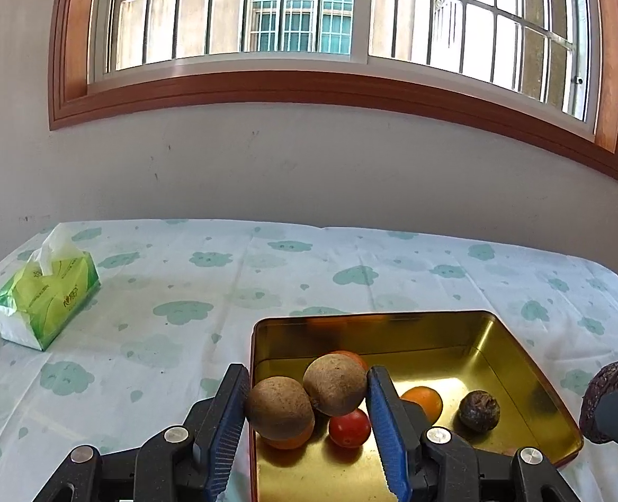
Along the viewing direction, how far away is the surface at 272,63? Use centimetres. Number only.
64
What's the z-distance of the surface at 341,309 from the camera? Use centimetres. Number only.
37
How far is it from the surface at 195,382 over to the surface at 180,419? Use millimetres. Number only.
41
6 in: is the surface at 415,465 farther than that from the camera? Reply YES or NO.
NO
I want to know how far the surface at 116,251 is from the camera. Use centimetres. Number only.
47
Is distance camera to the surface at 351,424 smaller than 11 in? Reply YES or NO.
YES
